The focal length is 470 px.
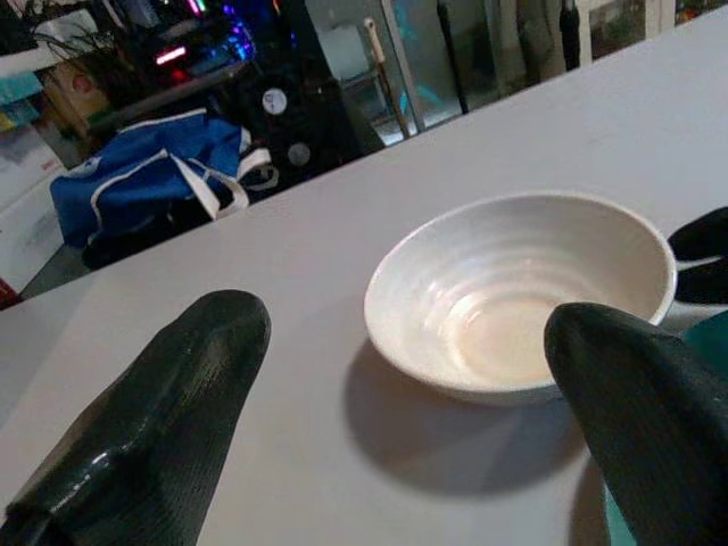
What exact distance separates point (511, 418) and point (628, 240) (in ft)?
0.365

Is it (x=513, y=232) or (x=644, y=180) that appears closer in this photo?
(x=513, y=232)

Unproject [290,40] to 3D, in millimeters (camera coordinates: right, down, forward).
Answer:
(-159, -493, 955)

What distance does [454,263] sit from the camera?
0.303 meters

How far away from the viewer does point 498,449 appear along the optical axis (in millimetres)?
219

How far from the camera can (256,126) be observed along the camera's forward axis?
85.7 cm

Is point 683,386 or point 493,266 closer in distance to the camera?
point 683,386

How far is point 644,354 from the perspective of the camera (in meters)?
0.072

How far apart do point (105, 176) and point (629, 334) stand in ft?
2.407

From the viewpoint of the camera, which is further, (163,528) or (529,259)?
(529,259)

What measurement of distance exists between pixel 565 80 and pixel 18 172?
0.863 metres

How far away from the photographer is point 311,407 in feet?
0.942

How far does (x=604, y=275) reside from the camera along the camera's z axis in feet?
0.830

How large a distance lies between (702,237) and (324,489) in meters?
0.239

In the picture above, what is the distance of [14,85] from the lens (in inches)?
31.22

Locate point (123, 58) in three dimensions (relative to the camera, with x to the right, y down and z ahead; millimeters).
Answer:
(-530, -474, 991)

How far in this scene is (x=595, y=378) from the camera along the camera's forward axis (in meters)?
0.084

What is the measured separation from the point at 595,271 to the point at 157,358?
0.821ft

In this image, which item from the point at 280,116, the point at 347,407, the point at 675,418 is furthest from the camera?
the point at 280,116

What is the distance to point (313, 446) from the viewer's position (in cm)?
26.5

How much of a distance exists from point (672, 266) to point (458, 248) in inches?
4.97

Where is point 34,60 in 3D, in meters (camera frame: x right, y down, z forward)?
(-0.640, -0.415, 0.878)

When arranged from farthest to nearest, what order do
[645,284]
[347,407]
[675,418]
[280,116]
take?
[280,116]
[347,407]
[645,284]
[675,418]
